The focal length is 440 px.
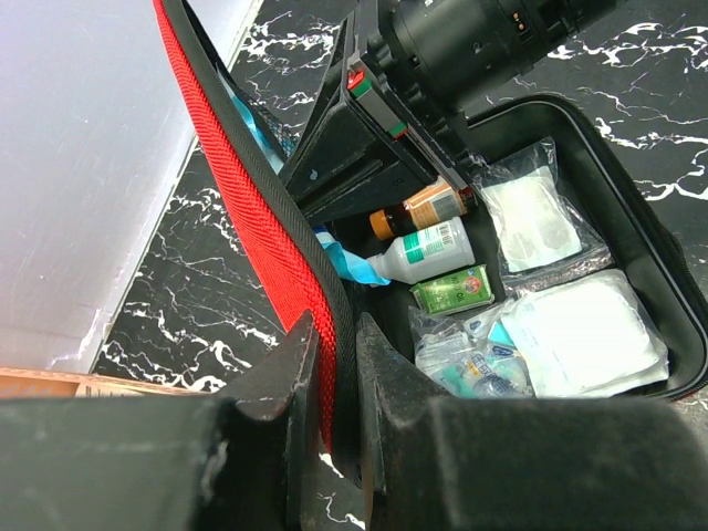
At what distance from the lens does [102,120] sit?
0.530m

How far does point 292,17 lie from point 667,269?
575mm

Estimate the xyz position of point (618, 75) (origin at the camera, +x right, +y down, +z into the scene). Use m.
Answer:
(0.267, -0.189, 0.420)

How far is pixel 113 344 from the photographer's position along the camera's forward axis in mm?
561

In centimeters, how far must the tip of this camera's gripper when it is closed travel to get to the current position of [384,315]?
26.5

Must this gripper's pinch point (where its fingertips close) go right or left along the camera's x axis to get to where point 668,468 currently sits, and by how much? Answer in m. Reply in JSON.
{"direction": "right", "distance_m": 0.025}

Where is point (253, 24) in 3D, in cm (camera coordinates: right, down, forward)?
(-13.9, -36.8, 64.9)

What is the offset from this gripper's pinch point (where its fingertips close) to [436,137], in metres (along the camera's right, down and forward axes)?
(0.041, -0.075, 0.037)

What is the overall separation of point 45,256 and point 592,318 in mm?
579

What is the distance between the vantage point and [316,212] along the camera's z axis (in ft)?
0.699

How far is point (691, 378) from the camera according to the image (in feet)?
0.911

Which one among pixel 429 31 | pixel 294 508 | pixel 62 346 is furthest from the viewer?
pixel 62 346

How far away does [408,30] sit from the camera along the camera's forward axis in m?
0.178

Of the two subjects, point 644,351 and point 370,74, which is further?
point 644,351

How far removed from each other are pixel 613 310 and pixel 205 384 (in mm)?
411

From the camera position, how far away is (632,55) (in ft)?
1.380

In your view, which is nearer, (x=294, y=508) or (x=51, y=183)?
(x=294, y=508)

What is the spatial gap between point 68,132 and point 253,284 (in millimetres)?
281

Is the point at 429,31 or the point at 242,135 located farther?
the point at 429,31

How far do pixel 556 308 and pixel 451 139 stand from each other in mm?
214

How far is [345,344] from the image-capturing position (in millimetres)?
118

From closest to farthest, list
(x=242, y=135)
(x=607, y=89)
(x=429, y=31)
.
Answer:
(x=242, y=135)
(x=429, y=31)
(x=607, y=89)

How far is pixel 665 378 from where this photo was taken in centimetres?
30.5

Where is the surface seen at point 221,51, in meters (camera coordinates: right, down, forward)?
(-0.187, -0.325, 0.646)

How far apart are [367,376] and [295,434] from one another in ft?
0.089

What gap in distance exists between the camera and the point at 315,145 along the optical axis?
0.607ft

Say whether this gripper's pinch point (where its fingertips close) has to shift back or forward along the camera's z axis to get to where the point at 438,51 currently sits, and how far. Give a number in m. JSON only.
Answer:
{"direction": "forward", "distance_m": 0.027}
